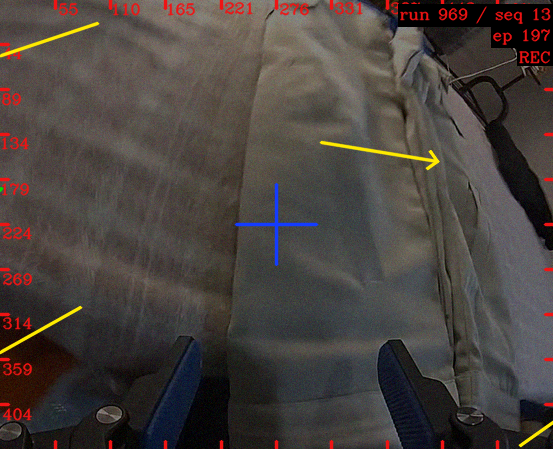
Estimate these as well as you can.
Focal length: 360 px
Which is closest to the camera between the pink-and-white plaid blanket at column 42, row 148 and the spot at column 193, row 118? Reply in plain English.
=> The pink-and-white plaid blanket at column 42, row 148 is closer.
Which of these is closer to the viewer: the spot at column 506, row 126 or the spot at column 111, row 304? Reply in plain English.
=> It looks like the spot at column 111, row 304 is nearer.
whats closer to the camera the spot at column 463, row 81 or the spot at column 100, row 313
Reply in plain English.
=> That's the spot at column 100, row 313.
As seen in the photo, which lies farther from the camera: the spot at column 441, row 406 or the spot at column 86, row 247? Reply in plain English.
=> That's the spot at column 86, row 247.
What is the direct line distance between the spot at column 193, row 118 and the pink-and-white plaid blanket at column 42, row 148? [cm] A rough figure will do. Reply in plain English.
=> Straight line: 9 cm.
